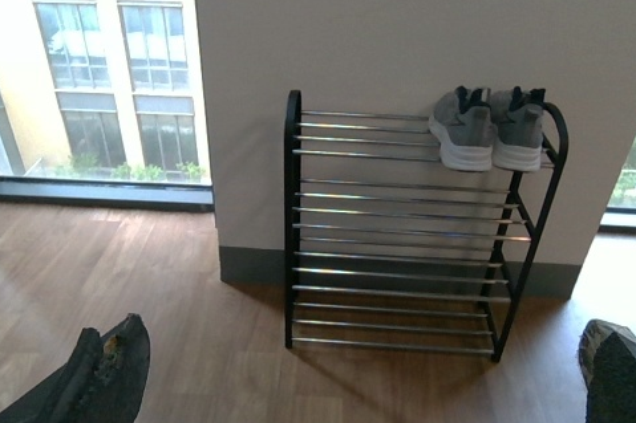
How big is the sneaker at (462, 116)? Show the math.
Actual span ≈ 14.1 cm
Opposite edges: (462, 86), (462, 170)
Span in the image = 170 − 86 = 84 px
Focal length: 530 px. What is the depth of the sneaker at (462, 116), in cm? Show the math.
Depth = focal length × actual span / span in the image = 530 × 14.1 / 84 = 89.0 cm
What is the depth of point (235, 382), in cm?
106.1
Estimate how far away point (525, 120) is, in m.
0.82
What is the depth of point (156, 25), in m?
1.47
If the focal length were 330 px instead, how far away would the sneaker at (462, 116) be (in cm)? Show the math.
Depth = focal length × actual span / span in the image = 330 × 14.1 / 84 = 55.4 cm
